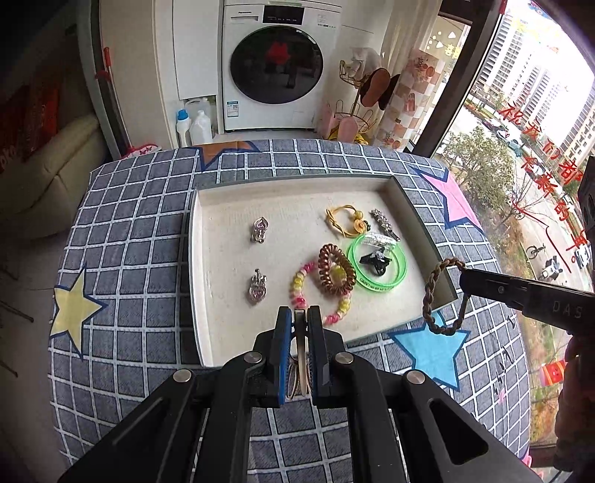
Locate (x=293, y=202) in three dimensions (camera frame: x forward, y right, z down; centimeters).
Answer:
(30.6, -0.9, -7.0)

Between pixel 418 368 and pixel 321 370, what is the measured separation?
211 millimetres

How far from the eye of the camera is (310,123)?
4.222ft

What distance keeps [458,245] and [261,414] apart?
375mm

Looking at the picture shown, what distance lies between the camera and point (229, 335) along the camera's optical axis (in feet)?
0.692

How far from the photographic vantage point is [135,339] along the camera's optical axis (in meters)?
0.190

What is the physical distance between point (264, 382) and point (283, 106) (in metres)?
1.412

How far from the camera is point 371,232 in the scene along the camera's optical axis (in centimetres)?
28.0

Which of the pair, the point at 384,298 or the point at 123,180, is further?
the point at 123,180

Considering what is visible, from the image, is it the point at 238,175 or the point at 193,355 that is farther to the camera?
the point at 238,175

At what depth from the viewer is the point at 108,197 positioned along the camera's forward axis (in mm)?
274

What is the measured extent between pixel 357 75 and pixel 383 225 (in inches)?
43.65

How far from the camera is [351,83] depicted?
968 mm

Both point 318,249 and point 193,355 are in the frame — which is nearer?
point 193,355

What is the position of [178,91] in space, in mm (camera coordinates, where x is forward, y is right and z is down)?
(924, -692, -925)

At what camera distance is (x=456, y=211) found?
1.204 ft

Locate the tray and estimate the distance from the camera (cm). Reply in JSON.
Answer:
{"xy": [420, 223], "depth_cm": 28.5}

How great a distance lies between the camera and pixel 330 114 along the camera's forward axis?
112.4 cm
